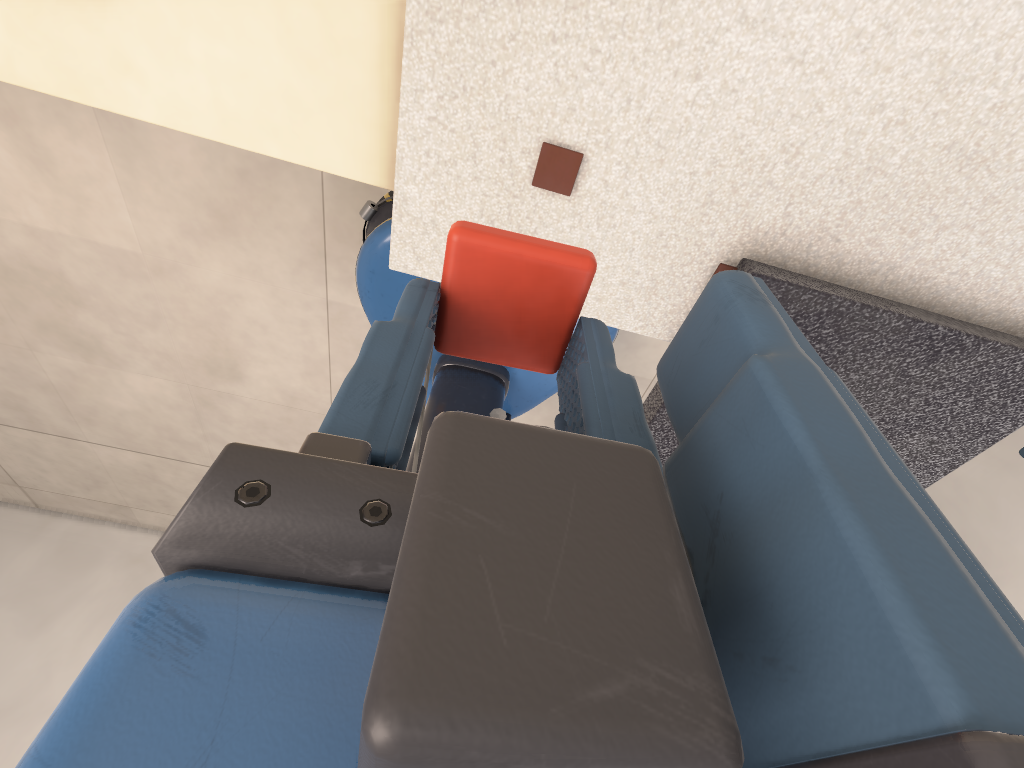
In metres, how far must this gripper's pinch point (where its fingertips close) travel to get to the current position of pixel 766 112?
0.216

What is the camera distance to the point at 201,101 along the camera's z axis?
280mm

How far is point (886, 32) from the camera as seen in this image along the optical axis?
0.718ft

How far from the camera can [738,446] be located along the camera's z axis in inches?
2.43

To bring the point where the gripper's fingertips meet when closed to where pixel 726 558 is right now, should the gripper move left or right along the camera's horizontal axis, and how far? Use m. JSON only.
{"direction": "right", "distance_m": 0.033}

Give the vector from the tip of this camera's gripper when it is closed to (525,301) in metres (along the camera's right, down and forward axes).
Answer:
(0.008, -0.008, -0.014)

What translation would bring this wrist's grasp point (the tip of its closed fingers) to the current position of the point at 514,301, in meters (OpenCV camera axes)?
(0.004, -0.008, -0.014)

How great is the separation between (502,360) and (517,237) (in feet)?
0.145

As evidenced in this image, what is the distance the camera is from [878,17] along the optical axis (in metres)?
0.215

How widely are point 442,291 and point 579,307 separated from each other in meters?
0.045

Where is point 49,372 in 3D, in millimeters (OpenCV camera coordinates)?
(-1630, -41, 1539)

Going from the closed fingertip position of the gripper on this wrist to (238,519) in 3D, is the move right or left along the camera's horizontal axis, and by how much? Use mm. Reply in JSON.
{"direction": "left", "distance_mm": 35}

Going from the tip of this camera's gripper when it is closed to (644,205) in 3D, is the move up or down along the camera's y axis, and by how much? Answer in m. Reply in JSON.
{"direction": "up", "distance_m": 0.097}

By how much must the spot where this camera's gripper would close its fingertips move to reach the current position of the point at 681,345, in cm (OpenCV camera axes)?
(3.8, 1.1, -6.7)

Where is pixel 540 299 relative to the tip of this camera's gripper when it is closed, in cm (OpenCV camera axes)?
(1.3, -0.9, -1.5)

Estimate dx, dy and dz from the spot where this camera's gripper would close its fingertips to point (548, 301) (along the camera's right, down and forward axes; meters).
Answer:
(0.015, -0.008, -0.014)

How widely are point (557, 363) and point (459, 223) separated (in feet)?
0.194

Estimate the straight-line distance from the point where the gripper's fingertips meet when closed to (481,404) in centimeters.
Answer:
75.4

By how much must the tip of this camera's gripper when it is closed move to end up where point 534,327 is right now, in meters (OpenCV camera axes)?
(0.011, -0.001, -0.008)

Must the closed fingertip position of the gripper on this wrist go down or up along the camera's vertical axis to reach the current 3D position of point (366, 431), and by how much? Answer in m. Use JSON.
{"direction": "down", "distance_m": 0.028}
